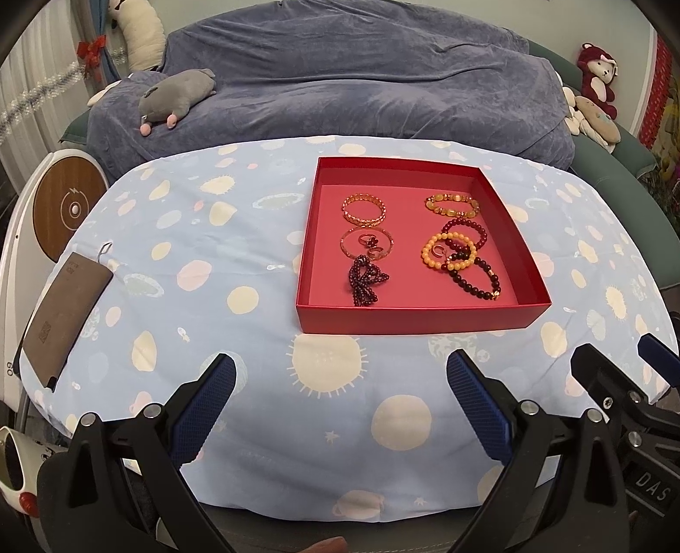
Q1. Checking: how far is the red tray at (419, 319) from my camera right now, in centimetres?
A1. 22 centimetres

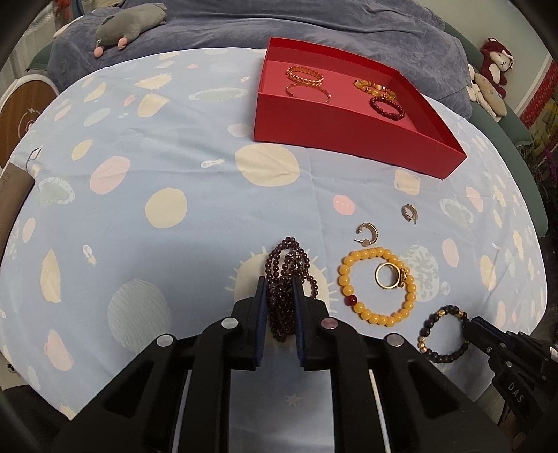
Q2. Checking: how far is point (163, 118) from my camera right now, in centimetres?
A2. 19 centimetres

